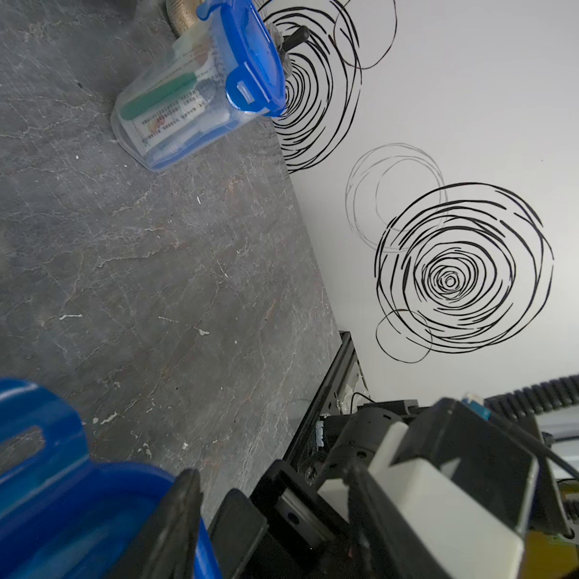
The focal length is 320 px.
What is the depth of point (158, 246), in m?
0.314
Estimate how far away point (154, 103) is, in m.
0.273
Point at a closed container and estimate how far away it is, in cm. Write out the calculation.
Location: (179, 111)
Edges: (110, 118), (275, 43)
Apparent size = sqrt((275 - 110)**2 + (118 - 43)**2) = 181 px
Physical size ~ 15.9 cm
Depth = focal length * physical size / apparent size = 320 * 15.9 / 181 = 28.1 cm
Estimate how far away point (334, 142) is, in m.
0.679
